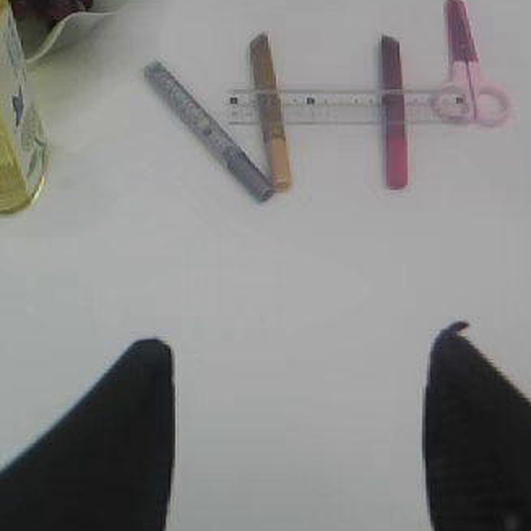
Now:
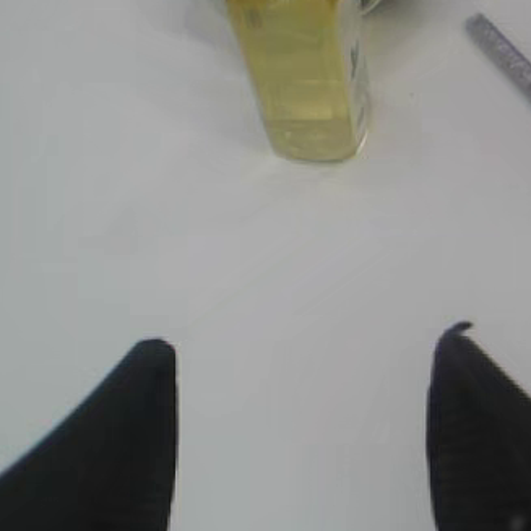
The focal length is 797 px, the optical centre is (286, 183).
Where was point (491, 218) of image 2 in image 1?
[168, 261]
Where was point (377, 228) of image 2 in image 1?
[54, 279]
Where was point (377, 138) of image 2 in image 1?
[55, 187]
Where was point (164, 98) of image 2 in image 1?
out of view
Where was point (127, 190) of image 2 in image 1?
out of view
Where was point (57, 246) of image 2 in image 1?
out of view
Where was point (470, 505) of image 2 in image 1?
on the gripper
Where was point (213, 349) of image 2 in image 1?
out of view
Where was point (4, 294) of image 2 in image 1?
out of view
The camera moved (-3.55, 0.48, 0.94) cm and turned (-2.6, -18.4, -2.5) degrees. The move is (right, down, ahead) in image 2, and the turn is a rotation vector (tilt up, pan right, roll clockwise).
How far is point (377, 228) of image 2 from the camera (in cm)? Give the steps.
Same point in image 1: (54, 279)
Lens distortion: small
With the camera's turn undone = (54, 279) rotated by (2.6, 18.4, 2.5) degrees = (314, 235)
Disparity in x = 314 - 377 = -63 px
Pixels from centre = 314 - 286 = 28 px
Depth = (focal length * move right - pixels from centre * move ahead) / disparity = (797 * (-3.55) - 28 * 0.94) / (-63) = (-2829.35 - 26.32) / (-63) = -2855.67 / (-63) = 45.3 cm
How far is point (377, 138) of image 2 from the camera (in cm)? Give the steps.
Same point in image 1: (55, 187)
Lens distortion: small
With the camera's turn undone = (55, 187) rotated by (2.6, 18.4, 2.5) degrees = (318, 147)
Disparity in x = 318 - 377 = -59 px
Pixels from centre = 318 - 286 = 32 px
Depth = (focal length * move right - pixels from centre * move ahead) / disparity = (797 * (-3.55) - 32 * 0.94) / (-59) = (-2829.35 - 30.08) / (-59) = -2859.43 / (-59) = 48.5 cm
